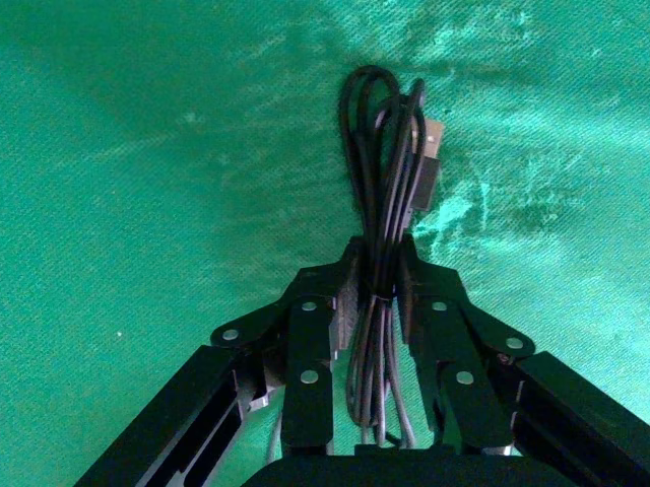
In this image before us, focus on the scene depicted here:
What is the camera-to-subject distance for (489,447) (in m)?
0.071

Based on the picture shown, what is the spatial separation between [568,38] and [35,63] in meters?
0.185

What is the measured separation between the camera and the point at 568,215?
17.6 cm

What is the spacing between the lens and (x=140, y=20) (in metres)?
0.150

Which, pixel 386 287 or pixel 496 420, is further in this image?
pixel 386 287

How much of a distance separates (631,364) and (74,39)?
0.263m

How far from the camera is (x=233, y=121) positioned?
0.160 metres

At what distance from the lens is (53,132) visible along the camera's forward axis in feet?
0.518

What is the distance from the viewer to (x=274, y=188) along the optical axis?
6.61 inches

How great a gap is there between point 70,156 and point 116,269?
0.142 feet

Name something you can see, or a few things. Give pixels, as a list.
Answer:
- thin bundled wire [388,152]

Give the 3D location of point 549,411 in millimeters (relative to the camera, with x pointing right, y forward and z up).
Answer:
(45, 84, -33)

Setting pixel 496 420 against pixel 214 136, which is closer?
pixel 496 420

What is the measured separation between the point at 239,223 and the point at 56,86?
2.96 inches

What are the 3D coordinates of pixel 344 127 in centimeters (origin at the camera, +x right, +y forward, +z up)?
(0.7, 15.9, 4.2)

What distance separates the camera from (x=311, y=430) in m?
0.076

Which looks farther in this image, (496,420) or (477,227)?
(477,227)

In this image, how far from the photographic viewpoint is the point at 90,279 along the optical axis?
174mm
